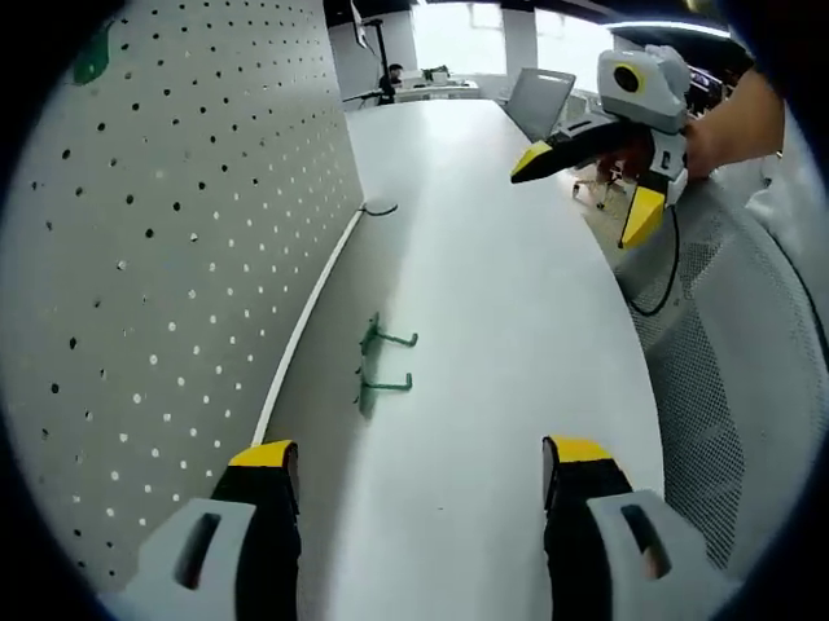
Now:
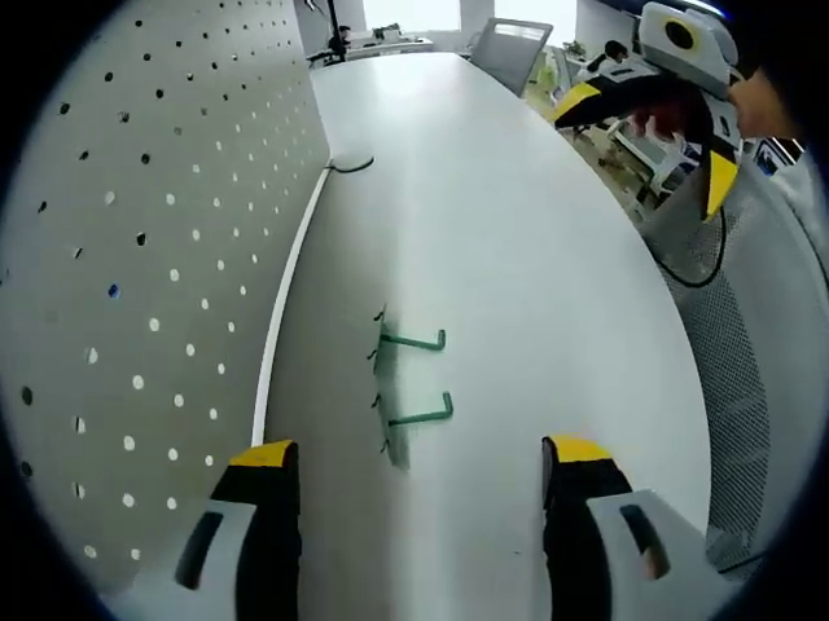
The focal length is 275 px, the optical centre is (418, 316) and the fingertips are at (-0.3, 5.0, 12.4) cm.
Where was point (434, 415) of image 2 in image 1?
[397, 386]
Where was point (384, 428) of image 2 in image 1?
[360, 388]
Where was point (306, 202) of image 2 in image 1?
[337, 237]
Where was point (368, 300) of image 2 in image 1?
[369, 308]
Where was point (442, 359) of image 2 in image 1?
[412, 352]
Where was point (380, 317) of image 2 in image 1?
[374, 319]
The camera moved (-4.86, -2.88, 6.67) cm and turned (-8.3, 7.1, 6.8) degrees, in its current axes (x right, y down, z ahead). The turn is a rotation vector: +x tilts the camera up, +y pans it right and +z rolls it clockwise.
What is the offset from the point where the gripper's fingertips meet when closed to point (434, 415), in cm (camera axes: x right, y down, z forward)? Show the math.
Match in image 1: (397, 386)
Lens distortion: small
Without the rotation = (397, 386) rotated by (8.3, -7.1, -6.8) degrees = (369, 350)
Disparity in x = 369 - 434 = -65 px
Pixels from centre = 369 - 418 = -49 px
Depth = (focal length × move right - pixels from centre × move ahead) / disparity = (275 × (-4.86) - (-49) × 6.67) / (-65) = (-1336.5 - (-326.83)) / (-65) = -1009.67 / (-65) = 15.5 cm
Right of the camera ≈ 1.0 cm
Down from the camera ≈ 5.9 cm
From the fingertips = (right, down, depth) - fingertips = (1.0, 5.9, 15.5) - (-0.3, 5.0, 12.4) = (1.3, 0.9, 3.1) cm
Between the fingers? no
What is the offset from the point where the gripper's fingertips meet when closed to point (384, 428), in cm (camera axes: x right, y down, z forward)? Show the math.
Match in image 1: (360, 388)
Lens distortion: small
Without the rotation = (360, 388) rotated by (8.3, -7.1, -6.8) degrees = (332, 357)
Disparity in y = 357 - 428 = -71 px
Pixels from centre = 357 - 316 = 41 px
Depth = (focal length × move down - pixels from centre × move ahead) / disparity = (275 × (-2.88) - 41 × 6.67) / (-71) = (-792 - 273.47) / (-71) = -1065.47 / (-71) = 15.0 cm
Right of the camera ≈ -2.0 cm
Down from the camera ≈ 6.5 cm
From the fingertips = (right, down, depth) - fingertips = (-2.0, 6.5, 15.0) - (-0.3, 5.0, 12.4) = (-1.7, 1.5, 2.6) cm
Between the fingers? no
